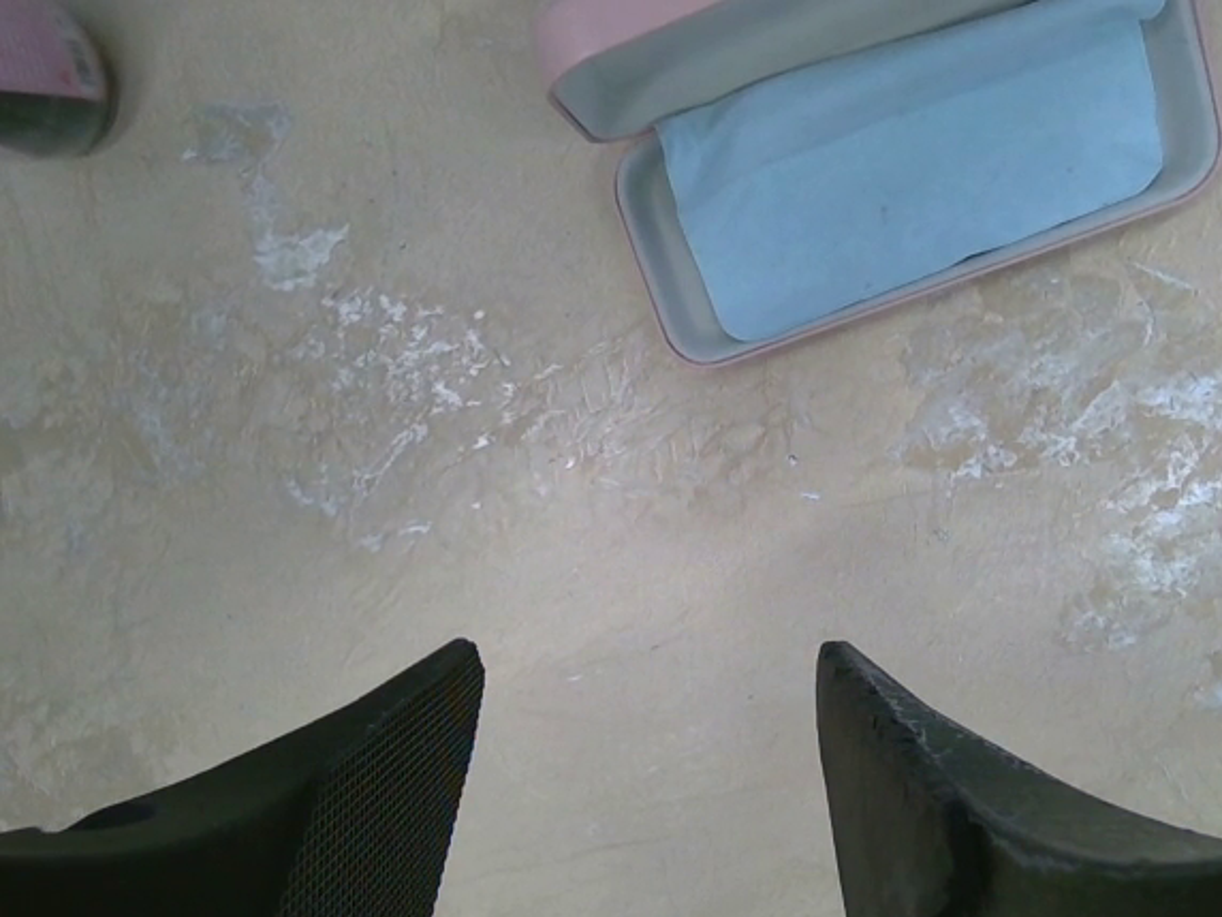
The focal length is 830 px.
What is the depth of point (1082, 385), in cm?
25.6
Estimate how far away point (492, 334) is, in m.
0.27
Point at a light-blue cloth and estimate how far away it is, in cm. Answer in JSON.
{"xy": [851, 176], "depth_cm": 24.3}
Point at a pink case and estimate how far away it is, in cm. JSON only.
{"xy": [624, 63], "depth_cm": 18.3}
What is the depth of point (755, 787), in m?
0.30
